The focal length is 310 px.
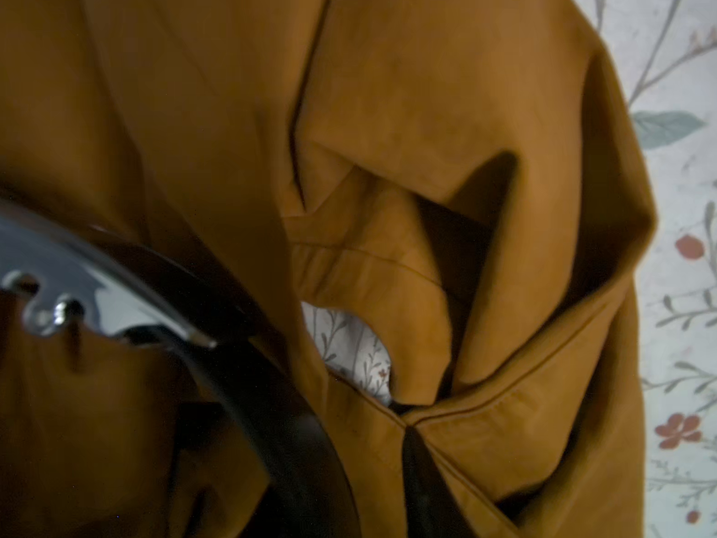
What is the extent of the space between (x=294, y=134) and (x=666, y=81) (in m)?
0.124

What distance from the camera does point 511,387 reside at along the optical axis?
3.86 inches

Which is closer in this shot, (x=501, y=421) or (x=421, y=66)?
(x=421, y=66)

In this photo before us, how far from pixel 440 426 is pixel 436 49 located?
0.110 metres

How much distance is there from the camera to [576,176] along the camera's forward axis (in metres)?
0.082

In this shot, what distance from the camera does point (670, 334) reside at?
0.414ft

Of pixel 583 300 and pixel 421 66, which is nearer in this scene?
pixel 421 66

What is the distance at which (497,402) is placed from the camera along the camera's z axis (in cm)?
10.1

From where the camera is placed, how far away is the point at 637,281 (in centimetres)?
12.2

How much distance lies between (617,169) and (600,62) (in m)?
0.029

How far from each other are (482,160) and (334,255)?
52 millimetres

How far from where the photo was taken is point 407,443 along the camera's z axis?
8.1 centimetres

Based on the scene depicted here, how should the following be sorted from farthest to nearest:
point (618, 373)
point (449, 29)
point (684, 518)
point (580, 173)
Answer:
1. point (684, 518)
2. point (618, 373)
3. point (580, 173)
4. point (449, 29)

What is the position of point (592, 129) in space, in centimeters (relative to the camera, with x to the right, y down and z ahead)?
(7.0, -3.9, 9.2)

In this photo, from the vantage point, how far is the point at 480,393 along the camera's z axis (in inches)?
4.03

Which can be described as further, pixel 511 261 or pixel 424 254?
pixel 424 254

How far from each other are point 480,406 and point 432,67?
9.5 cm

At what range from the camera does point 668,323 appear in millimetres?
125

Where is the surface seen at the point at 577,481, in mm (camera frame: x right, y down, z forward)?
(80, 72, 112)

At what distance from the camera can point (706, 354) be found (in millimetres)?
127

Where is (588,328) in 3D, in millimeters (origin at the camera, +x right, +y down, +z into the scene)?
(68, 16, 91)

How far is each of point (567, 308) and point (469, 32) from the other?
7.6 centimetres

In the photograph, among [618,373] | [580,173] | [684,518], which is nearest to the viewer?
[580,173]
